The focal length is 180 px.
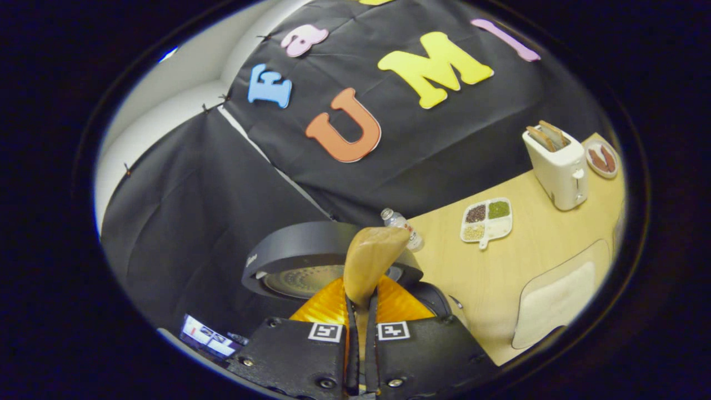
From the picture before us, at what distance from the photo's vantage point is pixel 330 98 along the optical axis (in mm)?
609

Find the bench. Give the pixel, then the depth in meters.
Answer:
(500, 266), 0.286 meters

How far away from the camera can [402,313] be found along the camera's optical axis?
8.1 centimetres

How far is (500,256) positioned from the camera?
1.010 ft

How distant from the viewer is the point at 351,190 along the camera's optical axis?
819 mm

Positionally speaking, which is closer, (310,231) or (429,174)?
(310,231)

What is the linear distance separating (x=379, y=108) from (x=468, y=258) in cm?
64.3

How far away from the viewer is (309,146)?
0.765 m

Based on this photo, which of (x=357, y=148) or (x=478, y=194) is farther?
(x=357, y=148)

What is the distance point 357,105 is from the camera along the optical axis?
598mm

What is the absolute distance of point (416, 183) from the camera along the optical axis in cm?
68.6

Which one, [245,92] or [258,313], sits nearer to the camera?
[245,92]

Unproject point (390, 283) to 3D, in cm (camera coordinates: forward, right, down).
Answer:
(11.9, 2.5, 6.7)

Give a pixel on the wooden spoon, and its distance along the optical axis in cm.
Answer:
[369,258], 9.1 cm

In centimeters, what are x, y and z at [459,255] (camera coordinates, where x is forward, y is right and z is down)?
(41.3, 28.2, 16.0)

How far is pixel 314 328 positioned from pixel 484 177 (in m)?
0.725

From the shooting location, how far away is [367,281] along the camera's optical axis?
97mm

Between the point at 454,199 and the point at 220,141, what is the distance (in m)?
1.182

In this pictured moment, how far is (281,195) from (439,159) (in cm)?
68.8
